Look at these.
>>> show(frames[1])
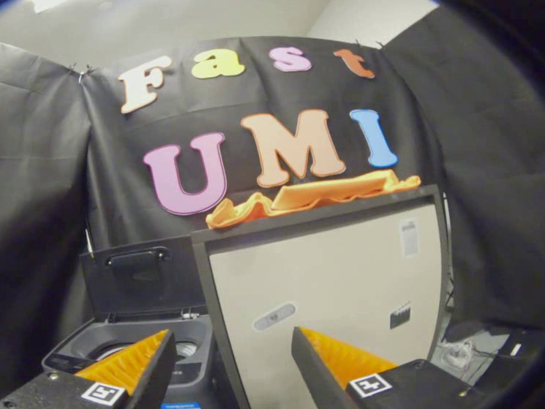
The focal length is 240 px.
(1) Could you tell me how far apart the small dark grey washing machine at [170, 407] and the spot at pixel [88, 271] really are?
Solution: 0.448 meters
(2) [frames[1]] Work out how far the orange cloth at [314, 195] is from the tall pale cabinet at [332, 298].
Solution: 0.143 meters
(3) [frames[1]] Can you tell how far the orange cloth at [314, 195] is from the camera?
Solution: 0.280 meters
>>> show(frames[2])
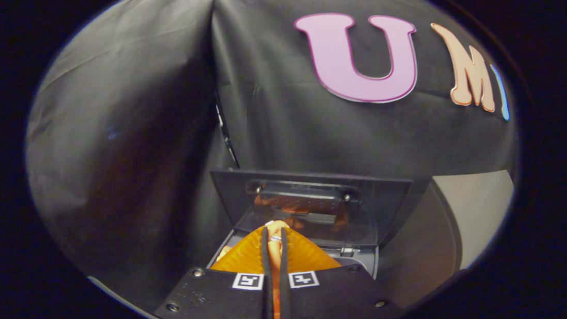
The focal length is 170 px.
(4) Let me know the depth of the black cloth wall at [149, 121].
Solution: 0.243 meters
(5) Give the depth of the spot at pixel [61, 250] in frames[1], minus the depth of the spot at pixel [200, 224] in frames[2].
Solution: 0.071 meters
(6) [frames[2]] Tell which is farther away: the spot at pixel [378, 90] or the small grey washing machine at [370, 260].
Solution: the spot at pixel [378, 90]
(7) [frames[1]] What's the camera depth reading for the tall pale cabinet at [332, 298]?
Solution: 0.266 meters
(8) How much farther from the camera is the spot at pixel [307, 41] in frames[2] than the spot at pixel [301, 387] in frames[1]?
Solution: 0.078 meters
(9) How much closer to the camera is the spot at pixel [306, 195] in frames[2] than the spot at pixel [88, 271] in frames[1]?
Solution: 0.217 meters
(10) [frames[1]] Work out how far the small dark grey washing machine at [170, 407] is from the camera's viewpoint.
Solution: 0.205 meters
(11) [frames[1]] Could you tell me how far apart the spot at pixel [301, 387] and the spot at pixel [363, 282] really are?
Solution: 0.195 meters
